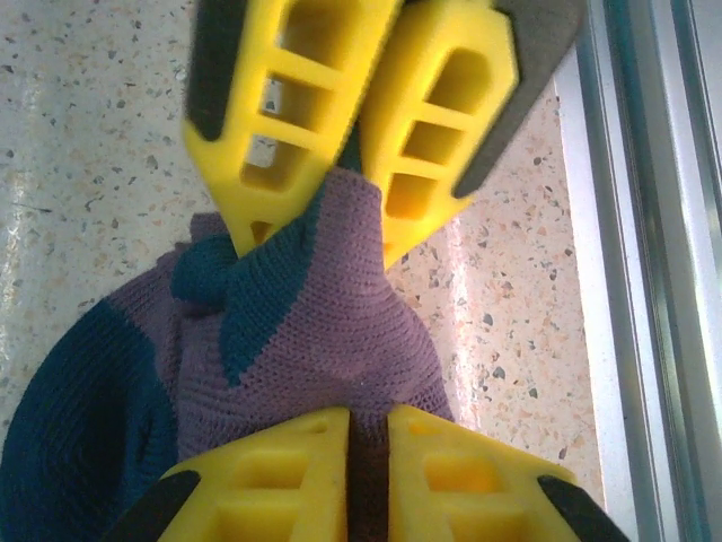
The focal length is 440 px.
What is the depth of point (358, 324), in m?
0.079
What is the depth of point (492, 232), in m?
0.143
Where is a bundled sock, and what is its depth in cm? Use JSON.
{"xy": [217, 347], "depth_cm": 8.0}
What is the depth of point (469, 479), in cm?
7.1
